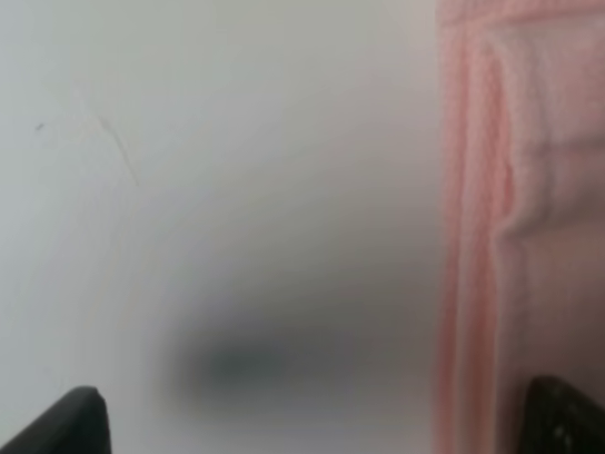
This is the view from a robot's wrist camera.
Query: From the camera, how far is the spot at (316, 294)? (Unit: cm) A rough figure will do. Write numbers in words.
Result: thirteen centimetres
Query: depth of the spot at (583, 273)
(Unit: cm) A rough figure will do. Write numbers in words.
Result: twelve centimetres
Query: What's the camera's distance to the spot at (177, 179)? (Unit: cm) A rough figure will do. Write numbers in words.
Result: twelve centimetres
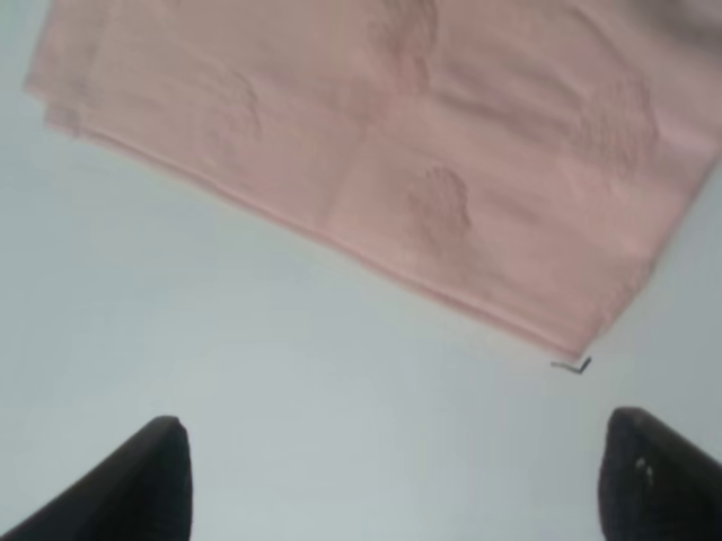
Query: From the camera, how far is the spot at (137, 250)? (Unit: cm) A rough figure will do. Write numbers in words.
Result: twenty-eight centimetres
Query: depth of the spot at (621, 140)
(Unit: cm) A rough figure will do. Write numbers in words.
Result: twenty-four centimetres
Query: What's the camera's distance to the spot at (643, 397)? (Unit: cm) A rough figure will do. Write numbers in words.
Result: twenty-six centimetres
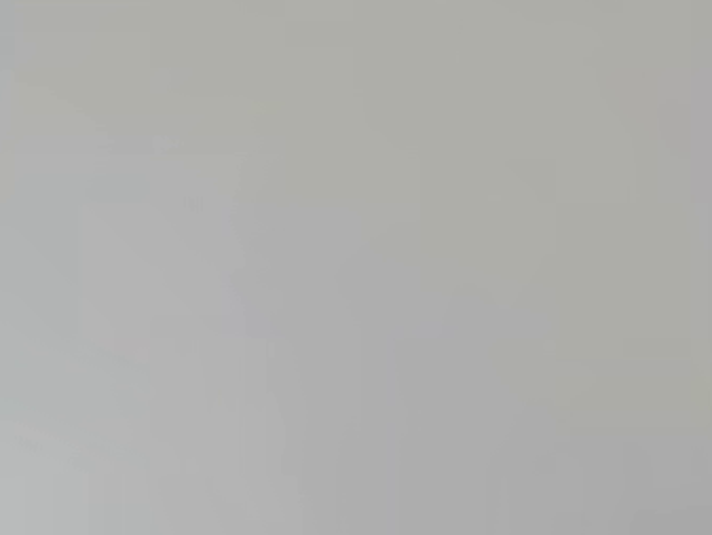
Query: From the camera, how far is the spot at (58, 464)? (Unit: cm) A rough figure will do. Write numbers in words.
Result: forty centimetres
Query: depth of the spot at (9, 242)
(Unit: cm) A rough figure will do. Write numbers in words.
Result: forty-three centimetres
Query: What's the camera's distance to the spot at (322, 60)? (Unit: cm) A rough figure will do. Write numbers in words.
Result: forty-four centimetres
